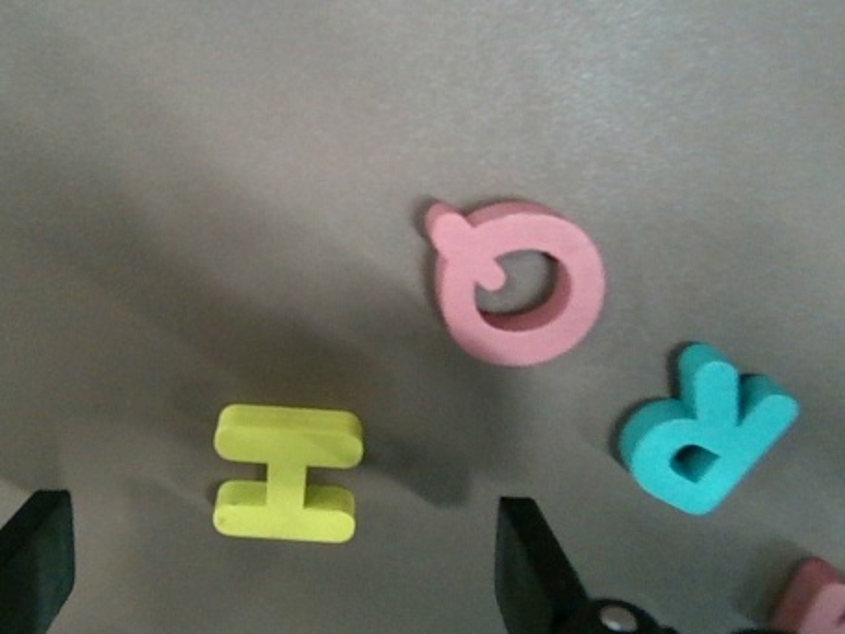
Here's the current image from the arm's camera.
is the pink round letter at (471, 243) on the gripper's right side
[1] No
[2] Yes
2
My hand camera: how far up or down to the pink round letter at (471, 243) from my aim?
[1] up 0.068 m
[2] down 0.068 m
1
